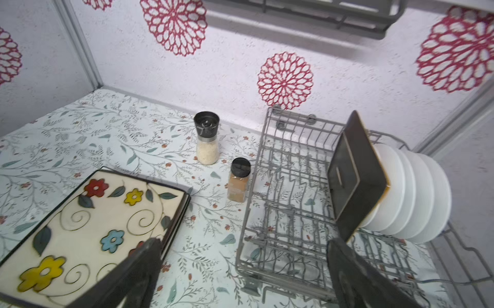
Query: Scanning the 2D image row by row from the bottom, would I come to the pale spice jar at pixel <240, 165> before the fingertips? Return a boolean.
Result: False.
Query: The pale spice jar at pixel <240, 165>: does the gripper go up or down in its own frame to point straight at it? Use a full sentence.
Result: For pointing at the pale spice jar at pixel <240, 165>, the required vertical shift in the end effector's frame is down.
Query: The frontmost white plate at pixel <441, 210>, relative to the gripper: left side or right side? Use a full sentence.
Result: The lateral correction needed for the frontmost white plate at pixel <441, 210> is to the right.
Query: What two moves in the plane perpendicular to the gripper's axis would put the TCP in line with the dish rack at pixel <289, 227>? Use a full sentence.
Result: Aligning the claw with the dish rack at pixel <289, 227> in gripper coordinates takes 0.103 metres right and 0.235 metres down.
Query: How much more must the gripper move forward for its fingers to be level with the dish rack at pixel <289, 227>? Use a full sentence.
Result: The gripper's remaining advance to be level with the dish rack at pixel <289, 227> is 0.212 metres.
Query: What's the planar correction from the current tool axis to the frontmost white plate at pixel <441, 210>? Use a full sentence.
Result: To line the gripper up with the frontmost white plate at pixel <441, 210> in its own frame, it should move 0.343 metres right and 0.135 metres down.
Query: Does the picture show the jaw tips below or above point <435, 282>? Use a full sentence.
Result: In the picture, the jaw tips are above point <435, 282>.
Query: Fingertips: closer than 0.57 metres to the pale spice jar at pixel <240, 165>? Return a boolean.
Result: True
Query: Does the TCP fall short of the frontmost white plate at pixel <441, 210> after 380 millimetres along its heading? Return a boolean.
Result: False
